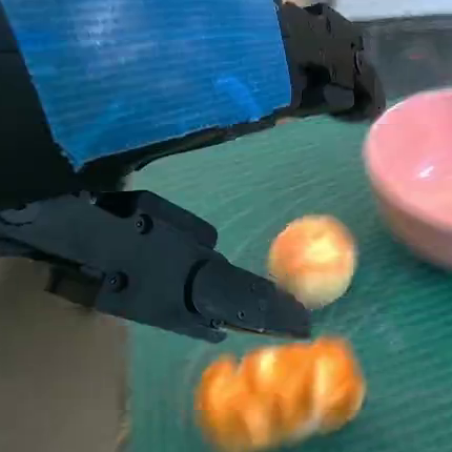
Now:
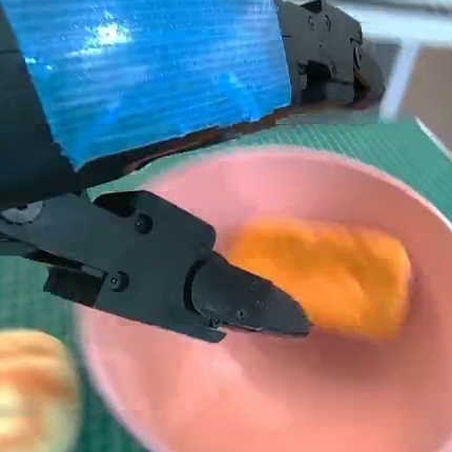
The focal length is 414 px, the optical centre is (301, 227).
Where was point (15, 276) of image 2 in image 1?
[264, 202]
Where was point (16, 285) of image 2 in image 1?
[267, 206]
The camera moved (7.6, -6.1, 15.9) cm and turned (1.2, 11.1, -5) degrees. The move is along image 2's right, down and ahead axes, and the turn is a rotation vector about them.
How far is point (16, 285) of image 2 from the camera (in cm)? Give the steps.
In image 1: (267, 206)
Lens distortion: small
Corrected for the turn = (267, 206) rotated by (-1.2, -11.1, 5) degrees = (186, 208)
Shift in x = 186 - 16 = 170 px
Pixels from centre = 186 - 301 = -115 px
Depth = (focal length * move right - pixels from centre * move ahead) / shift = (414 * 7.6 - (-115) * 15.9) / 170 = (3146.4 - (-1828.5)) / 170 = 4974.9 / 170 = 29.3 cm
